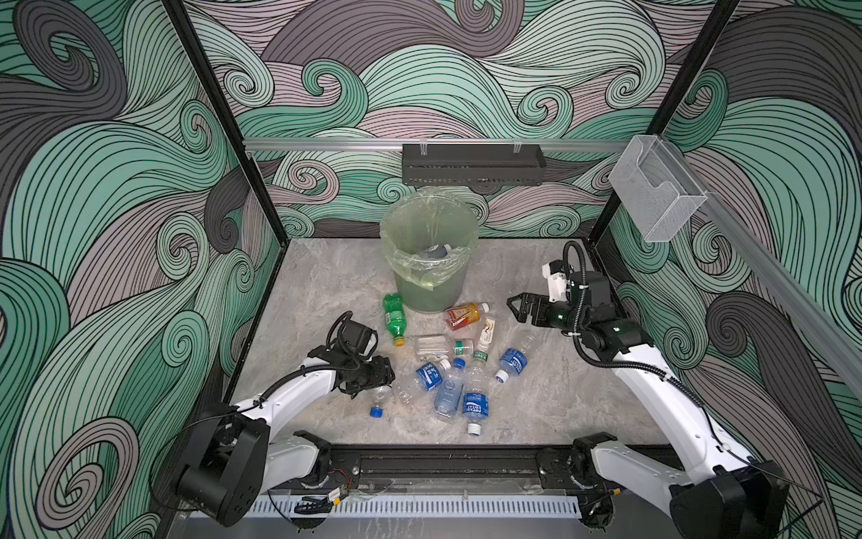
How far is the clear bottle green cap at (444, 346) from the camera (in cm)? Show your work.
Actual span ≈ 17.6 cm
Opposite edges: (415, 346), (474, 346)
Span in the image = 474 - 415 = 59 px
Focal length ≈ 330 px
Depth = focal length × actual span / span in the image = 330 × 17.6 / 59 = 98.4 cm
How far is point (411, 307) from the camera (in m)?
1.020
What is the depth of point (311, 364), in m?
0.587
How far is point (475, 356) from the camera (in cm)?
89.6
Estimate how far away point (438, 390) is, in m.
0.847
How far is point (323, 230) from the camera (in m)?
1.246
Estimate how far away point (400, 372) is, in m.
0.906
